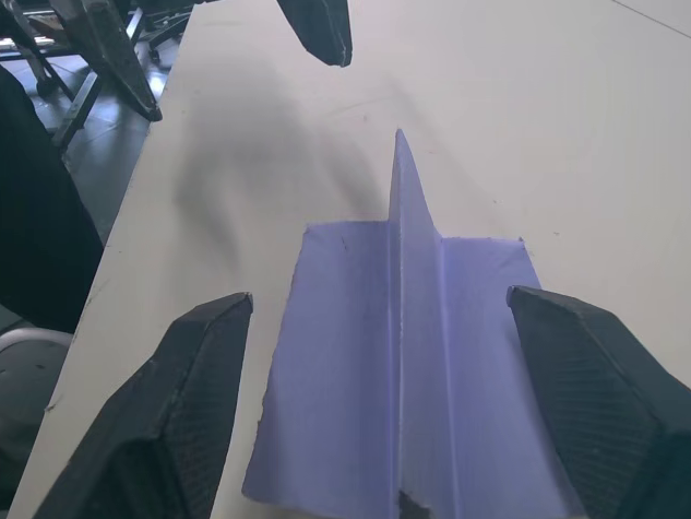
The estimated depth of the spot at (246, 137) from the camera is 0.232 metres.
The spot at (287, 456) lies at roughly 0.095 metres from the camera.
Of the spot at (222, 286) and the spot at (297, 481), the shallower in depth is the spot at (297, 481).
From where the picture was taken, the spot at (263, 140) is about 0.229 metres away.
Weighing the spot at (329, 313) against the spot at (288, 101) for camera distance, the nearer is the spot at (329, 313).
